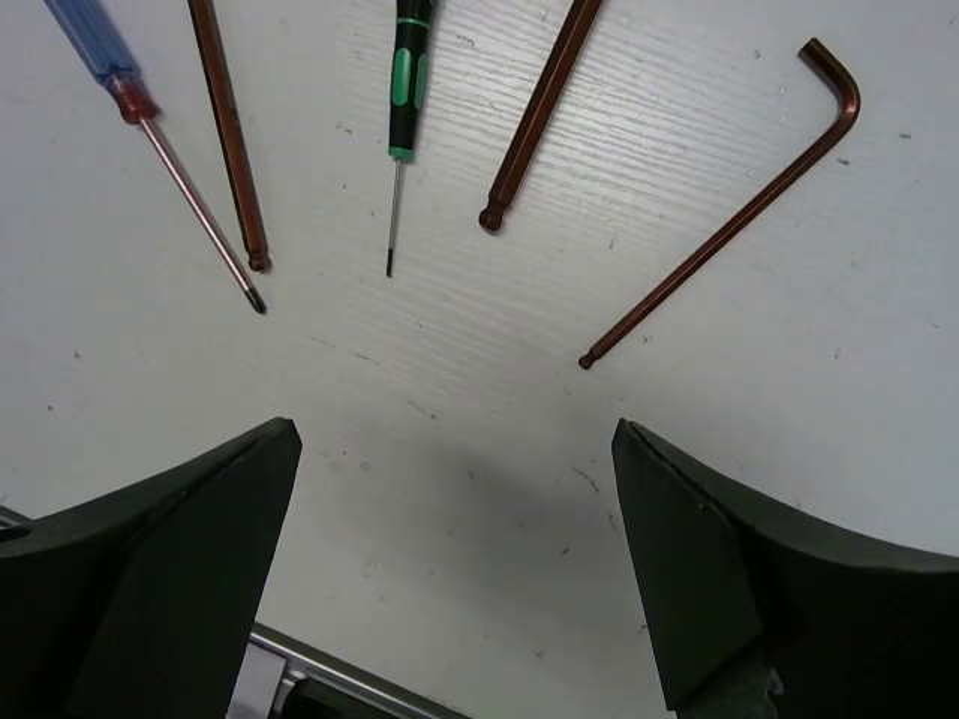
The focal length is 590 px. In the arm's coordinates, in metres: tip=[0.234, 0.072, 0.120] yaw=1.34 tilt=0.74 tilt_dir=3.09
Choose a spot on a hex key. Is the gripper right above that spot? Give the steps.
Hex key: at (824, 63)
Going straight down, the gripper lands at: (507, 366)
Error right in the image ≈ 0.116 m
Error up in the image ≈ 0.117 m
Image right, in the arm's axes = (cos(yaw), sin(yaw)) = (cos(1.34), sin(1.34)) = (0.229, 0.973)
Image up, in the arm's axes = (-sin(yaw), cos(yaw)) = (-0.973, 0.229)
Move = error right · image right + error up · image up = 0.116 · (0.229, 0.973) + 0.117 · (-0.973, 0.229) = (-0.087, 0.140) m
Goal = tip + move = (0.234, 0.072) + (-0.087, 0.140) = (0.147, 0.212) m
Length of the move = √((-0.087)² + 0.140²) = 0.165 m
Lined up (within 0.02 m)? 0.165 ≥ 0.02, so no
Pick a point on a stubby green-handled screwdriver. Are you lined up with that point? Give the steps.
Stubby green-handled screwdriver: at (417, 30)
Going straight down, the gripper lands at: (507, 366)
Error right in the image ≈ -0.034 m
Error up in the image ≈ 0.133 m
Image right, in the arm's axes = (cos(yaw), sin(yaw)) = (cos(1.34), sin(1.34)) = (0.229, 0.973)
Image up, in the arm's axes = (-sin(yaw), cos(yaw)) = (-0.973, 0.229)
Move = error right · image right + error up · image up = -0.034 · (0.229, 0.973) + 0.133 · (-0.973, 0.229) = (-0.137, -0.003) m
Goal = tip + move = (0.234, 0.072) + (-0.137, -0.003) = (0.097, 0.069) m
Length of the move = √((-0.137)² + (-0.003)²) = 0.137 m
Lined up (within 0.02 m)? 0.137 ≥ 0.02, so no
